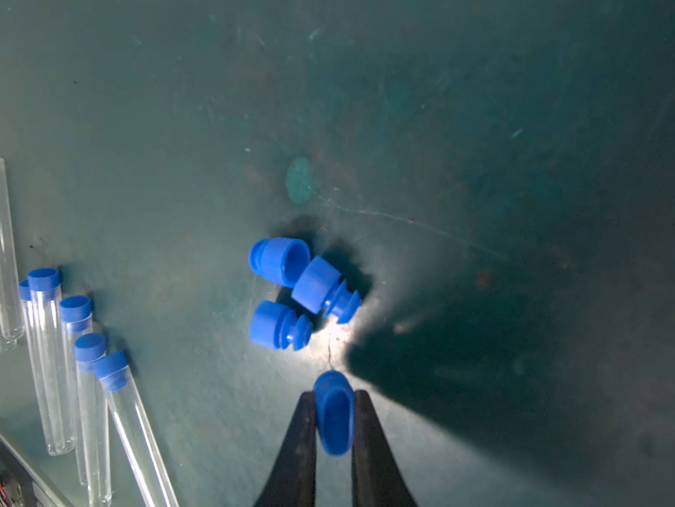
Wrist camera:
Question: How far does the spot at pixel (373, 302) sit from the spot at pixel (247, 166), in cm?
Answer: 7.0 cm

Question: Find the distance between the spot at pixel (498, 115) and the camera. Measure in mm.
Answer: 75 mm

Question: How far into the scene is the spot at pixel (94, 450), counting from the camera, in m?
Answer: 0.228 m

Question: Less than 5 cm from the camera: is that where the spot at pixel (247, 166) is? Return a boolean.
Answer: False

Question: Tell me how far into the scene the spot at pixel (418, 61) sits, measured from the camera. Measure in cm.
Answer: 8.0 cm

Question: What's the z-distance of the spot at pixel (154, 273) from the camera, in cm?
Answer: 15.4 cm

